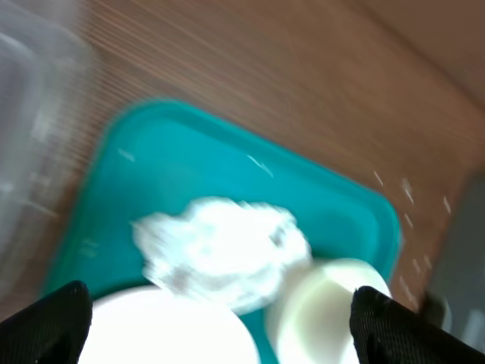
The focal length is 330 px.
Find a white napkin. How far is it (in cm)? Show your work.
Location: (219, 251)
Edges: (150, 279), (299, 231)
Size in the image = √((299 − 150)² + (279 − 231)²) = 157 px
Real size ≈ 12.9 cm
Depth = focal length × real size / size in the image = 330 × 12.9 / 157 = 27.1 cm
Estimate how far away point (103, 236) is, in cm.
24.5
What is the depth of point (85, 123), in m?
0.24
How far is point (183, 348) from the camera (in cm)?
27.0
